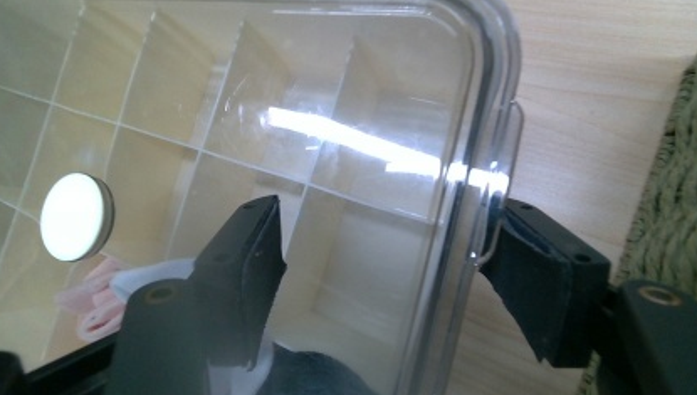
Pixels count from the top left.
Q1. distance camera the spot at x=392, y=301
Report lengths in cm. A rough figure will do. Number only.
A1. 18

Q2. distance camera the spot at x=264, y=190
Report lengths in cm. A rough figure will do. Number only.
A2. 21

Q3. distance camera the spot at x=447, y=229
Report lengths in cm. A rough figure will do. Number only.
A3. 9

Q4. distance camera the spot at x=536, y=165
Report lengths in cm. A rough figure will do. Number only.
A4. 16

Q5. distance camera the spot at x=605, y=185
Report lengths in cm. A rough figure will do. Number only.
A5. 15

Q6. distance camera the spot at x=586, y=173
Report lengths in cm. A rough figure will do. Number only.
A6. 16

